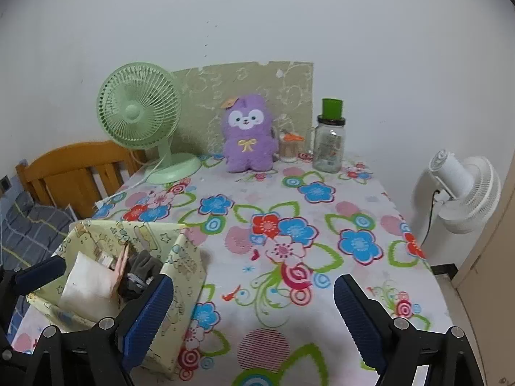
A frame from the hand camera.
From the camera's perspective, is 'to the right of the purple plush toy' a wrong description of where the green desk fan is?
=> Yes.
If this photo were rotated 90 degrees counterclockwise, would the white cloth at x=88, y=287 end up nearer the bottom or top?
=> Bottom.
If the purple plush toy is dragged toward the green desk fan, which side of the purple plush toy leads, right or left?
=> Left.
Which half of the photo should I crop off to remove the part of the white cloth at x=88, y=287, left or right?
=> Left.
